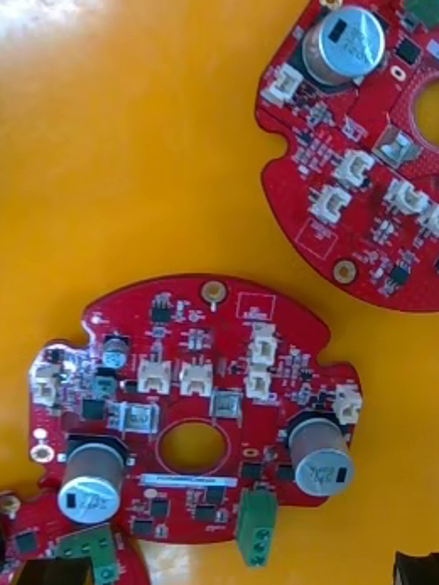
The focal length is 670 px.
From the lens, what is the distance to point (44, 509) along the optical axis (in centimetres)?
19.4

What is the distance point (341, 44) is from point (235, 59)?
3.3 cm

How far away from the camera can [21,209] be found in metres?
0.177

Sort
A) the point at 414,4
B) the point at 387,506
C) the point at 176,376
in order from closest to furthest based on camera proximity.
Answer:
1. the point at 414,4
2. the point at 176,376
3. the point at 387,506

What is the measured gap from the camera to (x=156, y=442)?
0.627ft

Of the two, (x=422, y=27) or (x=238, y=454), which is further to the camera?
(x=238, y=454)

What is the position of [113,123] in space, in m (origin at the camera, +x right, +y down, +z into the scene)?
(-0.027, -0.044, 0.172)

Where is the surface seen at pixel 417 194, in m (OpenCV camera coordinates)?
(0.050, -0.025, 0.165)

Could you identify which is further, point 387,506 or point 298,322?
point 387,506

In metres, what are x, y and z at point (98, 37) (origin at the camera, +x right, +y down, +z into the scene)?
(-0.030, -0.064, 0.165)

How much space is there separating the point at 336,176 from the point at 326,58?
31mm

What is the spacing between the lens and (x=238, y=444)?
192 mm

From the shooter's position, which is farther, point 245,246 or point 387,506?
point 387,506

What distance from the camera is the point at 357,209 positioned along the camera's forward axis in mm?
169

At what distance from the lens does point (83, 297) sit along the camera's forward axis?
0.606 feet

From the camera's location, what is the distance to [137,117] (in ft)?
0.563

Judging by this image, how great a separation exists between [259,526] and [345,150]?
108 mm

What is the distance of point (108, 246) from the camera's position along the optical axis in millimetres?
181

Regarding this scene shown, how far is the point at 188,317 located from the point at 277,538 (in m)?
0.085

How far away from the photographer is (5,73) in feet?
0.545

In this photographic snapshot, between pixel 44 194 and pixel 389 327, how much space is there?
104mm

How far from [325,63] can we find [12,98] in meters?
0.079

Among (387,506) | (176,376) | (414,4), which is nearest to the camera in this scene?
(414,4)
